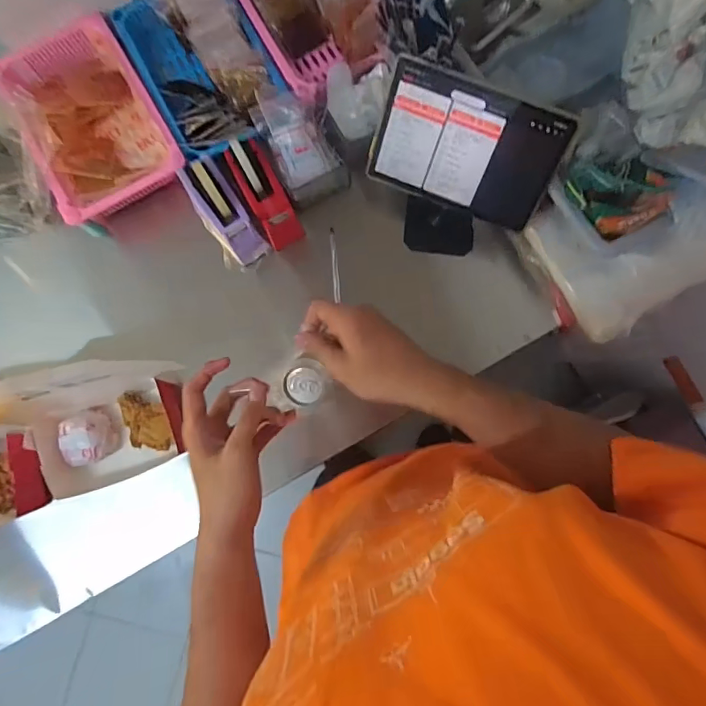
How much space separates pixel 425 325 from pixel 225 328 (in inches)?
15.35

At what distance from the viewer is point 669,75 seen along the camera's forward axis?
54.2cm

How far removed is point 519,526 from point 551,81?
28.72 inches

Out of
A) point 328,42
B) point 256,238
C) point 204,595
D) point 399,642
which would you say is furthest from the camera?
point 328,42

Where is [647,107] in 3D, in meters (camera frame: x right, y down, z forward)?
(0.386, -0.322, 0.578)

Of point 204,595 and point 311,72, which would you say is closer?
point 204,595

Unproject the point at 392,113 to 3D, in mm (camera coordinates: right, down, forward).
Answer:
(56, -339, 640)

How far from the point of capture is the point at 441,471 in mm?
420

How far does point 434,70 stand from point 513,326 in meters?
0.456

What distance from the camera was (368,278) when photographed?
90.1cm

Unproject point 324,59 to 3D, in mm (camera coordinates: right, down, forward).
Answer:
(-49, -511, 790)

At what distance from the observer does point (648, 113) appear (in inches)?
22.88

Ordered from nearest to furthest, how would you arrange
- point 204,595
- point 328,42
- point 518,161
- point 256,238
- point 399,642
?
point 399,642
point 204,595
point 518,161
point 256,238
point 328,42

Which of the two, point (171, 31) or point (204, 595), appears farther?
point (171, 31)

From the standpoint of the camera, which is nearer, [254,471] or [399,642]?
[399,642]

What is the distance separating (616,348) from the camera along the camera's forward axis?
1.170m

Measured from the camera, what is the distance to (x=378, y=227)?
2.831 feet

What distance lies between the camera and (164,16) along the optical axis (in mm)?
785

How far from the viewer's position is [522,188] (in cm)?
65.1

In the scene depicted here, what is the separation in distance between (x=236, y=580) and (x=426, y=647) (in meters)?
0.204

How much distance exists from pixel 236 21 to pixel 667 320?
3.408 ft

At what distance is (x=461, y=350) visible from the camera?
2.988ft

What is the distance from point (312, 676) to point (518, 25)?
3.128 ft
